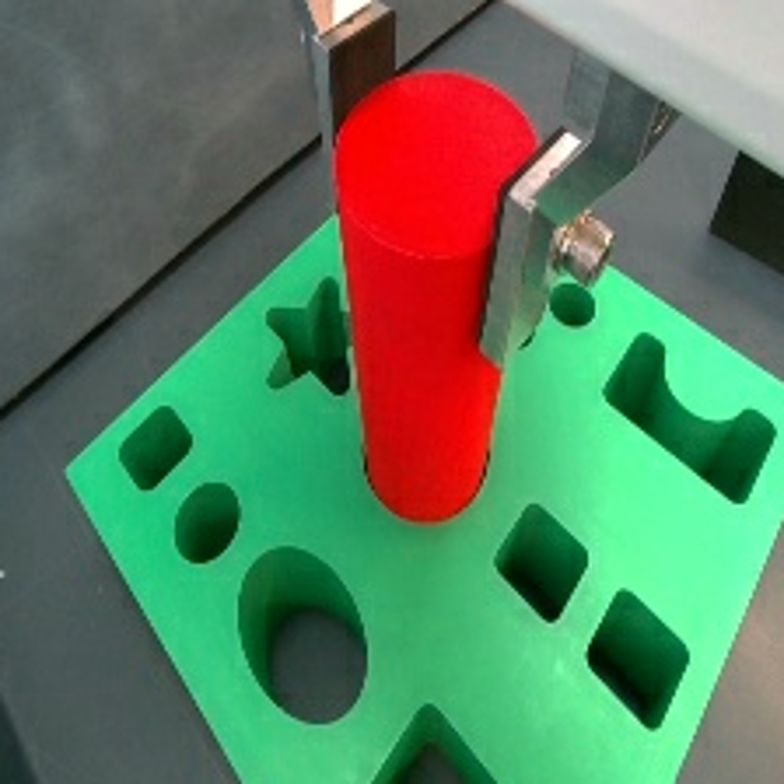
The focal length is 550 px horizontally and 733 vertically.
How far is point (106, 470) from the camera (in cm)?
23.6
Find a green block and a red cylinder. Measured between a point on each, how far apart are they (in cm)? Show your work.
Green block: at (568, 635), depth ≈ 19.1 cm
Red cylinder: at (421, 166), depth ≈ 13.1 cm
Difference in the image plane ≈ 12.0 cm
Depth difference = 19.1 − 13.1 = 6.0 cm
Distance = √(difference in the image plane² + depth difference²) = √(12.0² + 6.0²) = 13.4 cm
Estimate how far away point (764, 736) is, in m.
0.215
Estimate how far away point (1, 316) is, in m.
0.313
